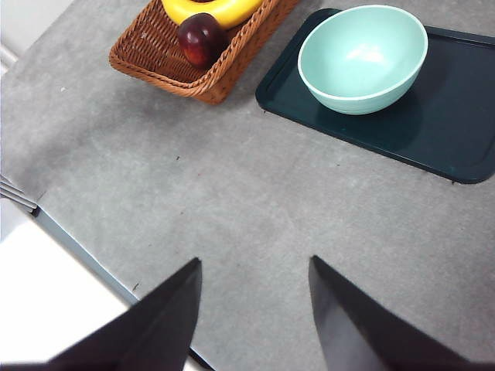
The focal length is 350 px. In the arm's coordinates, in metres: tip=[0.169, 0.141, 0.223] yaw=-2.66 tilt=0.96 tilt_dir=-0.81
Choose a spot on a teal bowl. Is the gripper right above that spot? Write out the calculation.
Teal bowl: at (360, 61)
Going straight down, the gripper lands at: (344, 340)
Offset right in the picture ≈ 0.057 m
Offset up in the picture ≈ 0.283 m
Picture right, in the arm's axes = (cos(yaw), sin(yaw)) = (cos(-2.66), sin(-2.66)) = (-0.886, -0.463)
Picture up, in the arm's axes = (-sin(yaw), cos(yaw)) = (0.463, -0.886)
Move = offset right × picture right + offset up × picture up = 0.057 × (-0.886, -0.463) + 0.283 × (0.463, -0.886) = (0.081, -0.277) m
Goal = tip + move = (0.169, 0.141) + (0.081, -0.277) = (0.250, -0.136) m
Length of the move = √(0.081² + (-0.277)²) = 0.289 m
Lined up (within 0.02 m)? 0.289 ≥ 0.02, so no
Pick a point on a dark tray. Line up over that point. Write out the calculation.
Dark tray: at (438, 129)
Going straight down, the gripper lands at: (344, 340)
Offset right in the picture ≈ 0.113 m
Offset up in the picture ≈ 0.180 m
Picture right, in the arm's axes = (cos(yaw), sin(yaw)) = (cos(-2.66), sin(-2.66)) = (-0.886, -0.463)
Picture up, in the arm's axes = (-sin(yaw), cos(yaw)) = (0.463, -0.886)
Move = offset right × picture right + offset up × picture up = 0.113 × (-0.886, -0.463) + 0.180 × (0.463, -0.886) = (-0.017, -0.212) m
Goal = tip + move = (0.169, 0.141) + (-0.017, -0.212) = (0.152, -0.071) m
Length of the move = √((-0.017)² + (-0.212)²) = 0.213 m
Lined up before moving (within 0.02 m)? 0.213 ≥ 0.02, so no
